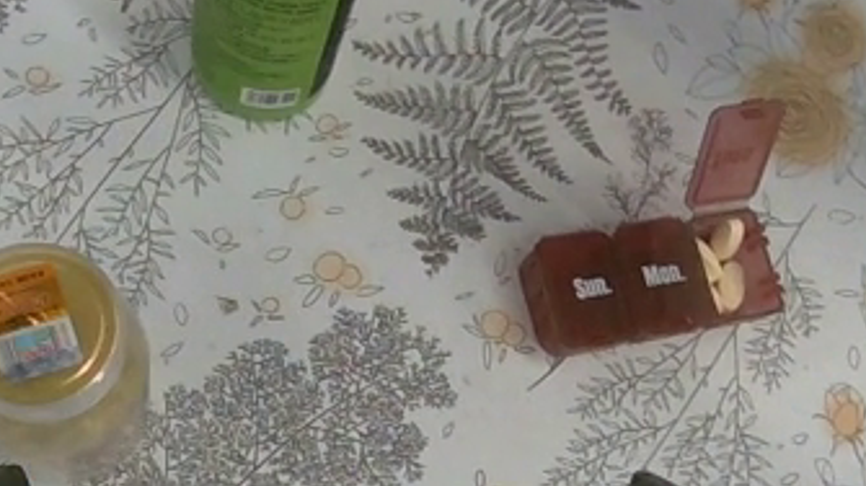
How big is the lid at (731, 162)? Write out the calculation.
Physical size ~ 3.8 cm
Edge pixels: (716, 208), (752, 102)
Apparent size = sqrt((752 - 716)**2 + (208 - 102)**2) = 112 px
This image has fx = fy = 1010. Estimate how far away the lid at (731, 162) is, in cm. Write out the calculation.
Distance = focal length * physical size / apparent size = 1010 * 3.8 / 112 = 34.3 cm
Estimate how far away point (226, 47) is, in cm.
31.0
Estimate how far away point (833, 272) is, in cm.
37.5
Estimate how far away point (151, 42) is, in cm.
35.0
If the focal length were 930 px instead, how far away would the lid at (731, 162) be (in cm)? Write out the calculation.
Distance = focal length * physical size / apparent size = 930 * 3.8 / 112 = 31.6 cm
